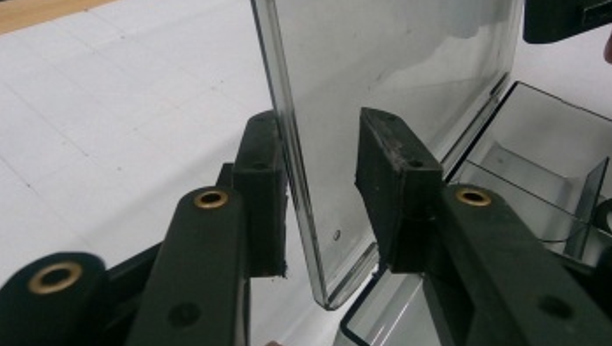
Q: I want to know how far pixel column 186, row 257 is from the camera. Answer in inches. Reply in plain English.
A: The camera is separated from pixel column 186, row 257 by 2.5 inches.
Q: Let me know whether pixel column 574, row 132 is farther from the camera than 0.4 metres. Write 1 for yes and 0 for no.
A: 0
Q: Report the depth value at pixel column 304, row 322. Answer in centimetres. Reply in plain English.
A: The estimated depth of pixel column 304, row 322 from the camera is 15.8 centimetres.
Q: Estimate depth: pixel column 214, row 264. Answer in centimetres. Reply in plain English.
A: The camera sees pixel column 214, row 264 at a depth of 6.2 centimetres.
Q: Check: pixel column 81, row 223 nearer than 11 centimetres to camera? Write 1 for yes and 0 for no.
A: 0
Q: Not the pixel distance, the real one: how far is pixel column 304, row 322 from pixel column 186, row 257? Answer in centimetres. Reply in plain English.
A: Measured point to point, pixel column 304, row 322 and pixel column 186, row 257 are 10.8 centimetres apart.
